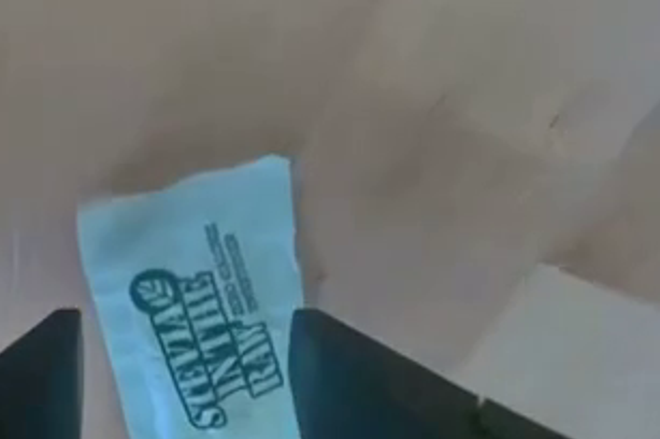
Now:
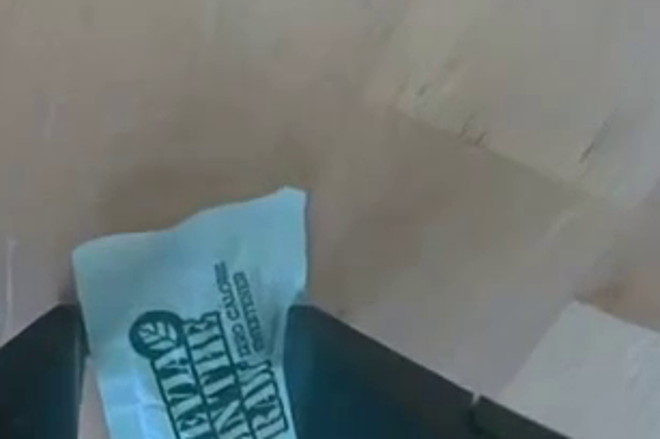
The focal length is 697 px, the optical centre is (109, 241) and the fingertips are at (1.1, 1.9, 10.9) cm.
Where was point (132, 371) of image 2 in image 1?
[133, 325]
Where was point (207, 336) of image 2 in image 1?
[202, 295]
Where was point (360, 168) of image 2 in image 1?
[341, 138]
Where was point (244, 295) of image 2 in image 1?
[235, 256]
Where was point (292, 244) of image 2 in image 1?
[279, 209]
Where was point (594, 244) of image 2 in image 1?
[559, 213]
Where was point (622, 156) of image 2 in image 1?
[584, 129]
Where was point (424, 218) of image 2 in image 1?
[400, 185]
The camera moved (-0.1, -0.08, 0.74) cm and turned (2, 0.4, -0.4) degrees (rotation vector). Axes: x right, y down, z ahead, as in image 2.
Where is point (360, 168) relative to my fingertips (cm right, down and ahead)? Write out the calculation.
Match in image 1: (341, 138)
Lens distortion: small
Corrected for the turn = (341, 138) rotated by (-2, -0.4, 0.4) degrees = (335, 165)
Disparity in x = 335 − 360 = -25 px
Pixels from centre = 335 − 109 = 226 px
Depth = (focal length × move right − pixels from centre × move ahead) / disparity = (697 × (-0.1) − 226 × 0.74) / (-25) = (-69.7 − 167.24) / (-25) = -236.94 / (-25) = 9.5 cm
Right of the camera = (x − centre x) × depth / focal length = (360 − 109) × 9.5 / 697 = 3.4 cm
Down from the camera = (y − centre y) × depth / focal length = (168 − 241) × 9.5 / 697 = -1.0 cm
Offset = (right, down, depth) − fingertips = (3.4, -1.0, 9.5) − (1.1, 1.9, 10.9) = (2.3, -2.9, -1.4) cm
Would the fingertips close on that exact spot? no
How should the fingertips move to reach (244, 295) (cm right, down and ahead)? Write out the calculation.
Match in image 1: (235, 256)
Lens distortion: small, but the shift is too small to rely on once the turn is undone
Estimated depth ≈ 9.5 cm
Right of the camera = (x − centre x) × depth / focal length = (244 − 109) × 9.5 / 697 = 1.8 cm
Down from the camera = (y − centre y) × depth / focal length = (295 − 241) × 9.5 / 697 = 0.7 cm
Offset = (right, down, depth) − fingertips = (1.8, 0.7, 9.5) − (1.1, 1.9, 10.9) = (0.7, -1.2, -1.4) cm
Would the fingertips close on that exact spot? maybe
